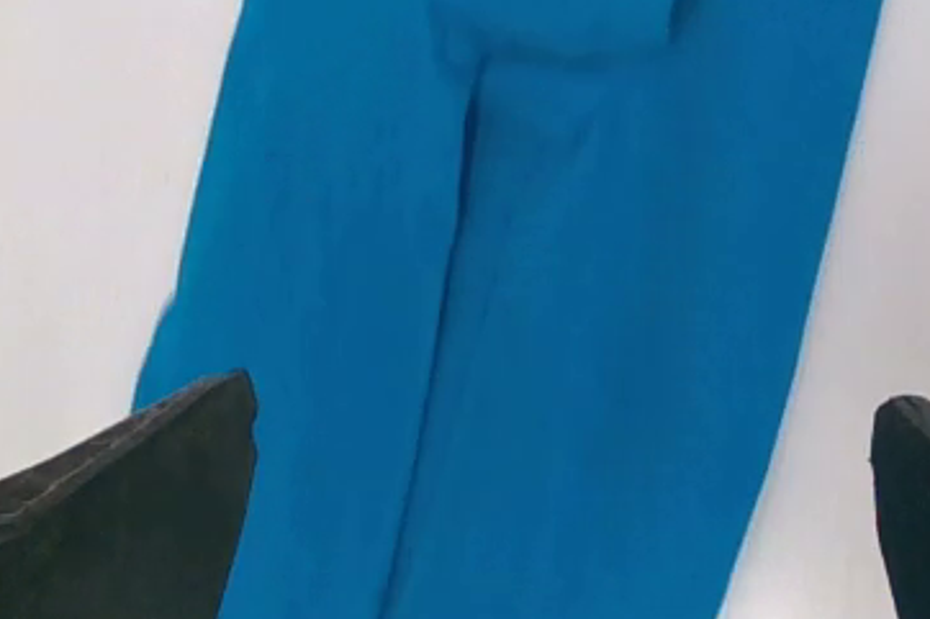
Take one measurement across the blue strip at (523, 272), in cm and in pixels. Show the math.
Actual size ≈ 23.0 cm
Edges: (200, 188), (799, 345)
Apparent size = √((799 − 200)² + (345 − 188)²) = 619 px
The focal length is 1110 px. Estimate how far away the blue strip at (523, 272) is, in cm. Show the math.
Distance from the camera = focal length × actual size ÷ apparent size = 1110 × 23.0 ÷ 619 = 41.2 cm
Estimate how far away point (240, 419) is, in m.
0.148
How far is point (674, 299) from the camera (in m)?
0.380
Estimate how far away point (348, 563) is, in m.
0.387
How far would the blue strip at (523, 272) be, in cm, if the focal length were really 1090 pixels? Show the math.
Distance from the camera = focal length × actual size ÷ apparent size = 1090 × 23.0 ÷ 619 = 40.5 cm
